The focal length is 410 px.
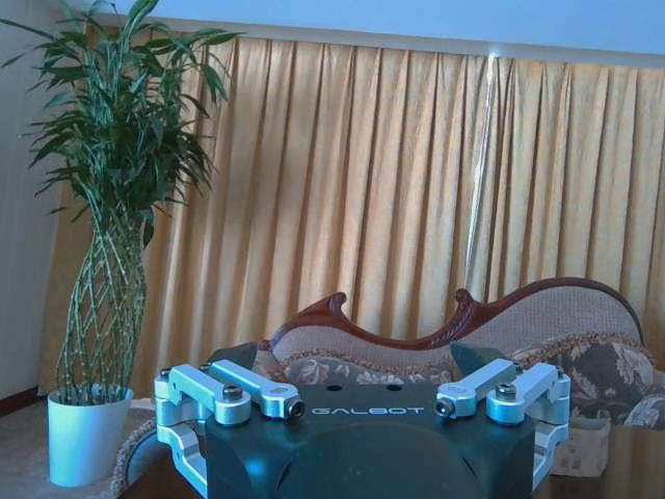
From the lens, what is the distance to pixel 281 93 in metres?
2.455

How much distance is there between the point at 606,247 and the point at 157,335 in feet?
8.769

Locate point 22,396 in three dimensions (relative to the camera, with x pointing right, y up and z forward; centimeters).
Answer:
(-179.3, -81.8, 233.6)

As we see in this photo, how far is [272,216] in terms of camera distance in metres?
2.446

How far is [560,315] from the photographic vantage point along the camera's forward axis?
1753 millimetres

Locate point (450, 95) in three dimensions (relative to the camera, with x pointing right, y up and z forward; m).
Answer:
(0.686, 0.938, 2.397)

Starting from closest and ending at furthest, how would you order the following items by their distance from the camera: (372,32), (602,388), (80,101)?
(602,388) → (80,101) → (372,32)

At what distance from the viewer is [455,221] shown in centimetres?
236.5

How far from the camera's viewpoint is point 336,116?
2438 mm

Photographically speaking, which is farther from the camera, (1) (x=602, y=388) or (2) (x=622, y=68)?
(2) (x=622, y=68)

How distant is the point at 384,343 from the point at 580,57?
2000 millimetres

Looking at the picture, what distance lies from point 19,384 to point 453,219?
2.668 metres

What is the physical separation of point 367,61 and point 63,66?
63.98 inches

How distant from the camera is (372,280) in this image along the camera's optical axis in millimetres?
2378

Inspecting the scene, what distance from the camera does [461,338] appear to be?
1837 mm

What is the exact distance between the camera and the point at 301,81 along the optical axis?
245.1 centimetres

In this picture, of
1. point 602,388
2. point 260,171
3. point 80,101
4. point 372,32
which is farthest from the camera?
point 260,171

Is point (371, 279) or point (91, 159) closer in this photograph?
point (91, 159)

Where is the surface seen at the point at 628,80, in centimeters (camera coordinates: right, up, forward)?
(171.7, 101.5, 236.6)

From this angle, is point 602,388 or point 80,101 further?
point 80,101

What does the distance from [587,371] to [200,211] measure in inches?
83.04

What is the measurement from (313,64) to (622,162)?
6.233ft

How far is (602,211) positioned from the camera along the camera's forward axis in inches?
92.79
